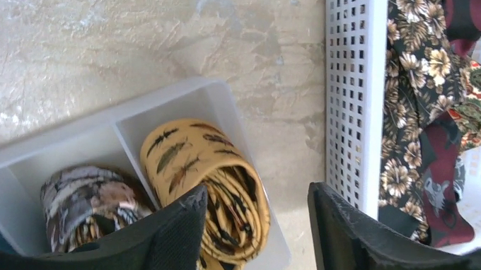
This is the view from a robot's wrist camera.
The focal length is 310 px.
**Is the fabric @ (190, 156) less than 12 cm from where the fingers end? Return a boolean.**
true

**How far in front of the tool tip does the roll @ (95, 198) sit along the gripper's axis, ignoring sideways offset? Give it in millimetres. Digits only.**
6

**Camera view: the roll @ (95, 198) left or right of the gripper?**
left

